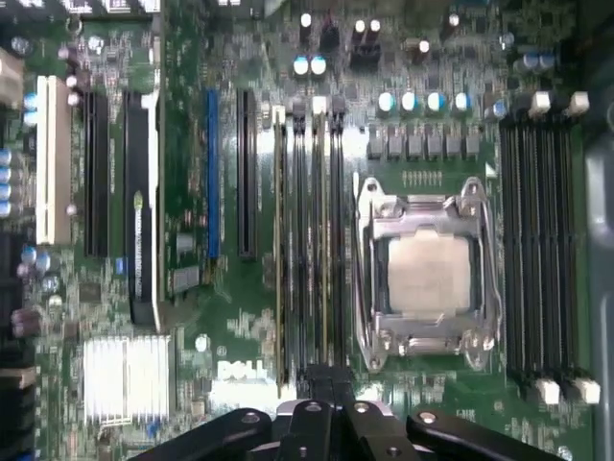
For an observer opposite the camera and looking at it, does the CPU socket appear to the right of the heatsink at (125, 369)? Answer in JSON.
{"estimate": "no"}

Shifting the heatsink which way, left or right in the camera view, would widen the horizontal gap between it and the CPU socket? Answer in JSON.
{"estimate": "left"}

